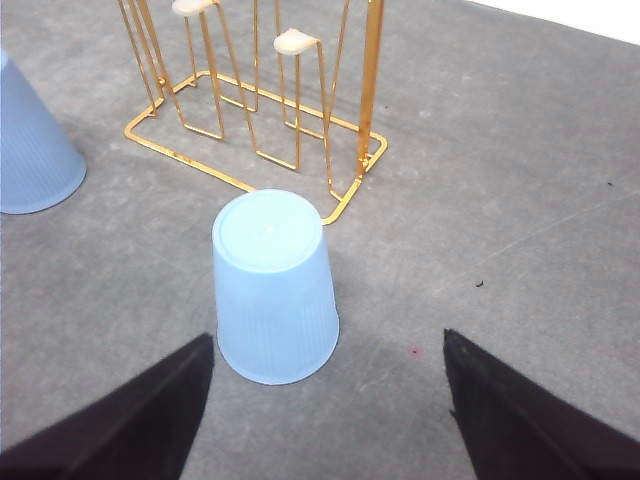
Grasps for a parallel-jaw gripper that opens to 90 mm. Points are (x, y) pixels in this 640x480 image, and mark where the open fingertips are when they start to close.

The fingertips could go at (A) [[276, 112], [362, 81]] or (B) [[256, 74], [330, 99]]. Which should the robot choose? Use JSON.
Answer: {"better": "B", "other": "slips"}

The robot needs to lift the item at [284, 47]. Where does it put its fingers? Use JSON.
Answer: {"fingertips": [[290, 59], [332, 89]]}

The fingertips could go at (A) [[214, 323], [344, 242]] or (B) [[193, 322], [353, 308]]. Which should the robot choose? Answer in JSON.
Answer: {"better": "A", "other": "slips"}

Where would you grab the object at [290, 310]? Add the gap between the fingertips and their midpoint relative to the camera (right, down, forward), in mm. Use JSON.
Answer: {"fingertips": [[194, 283], [345, 268]], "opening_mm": 83, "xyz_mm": [-32, 21, 252]}

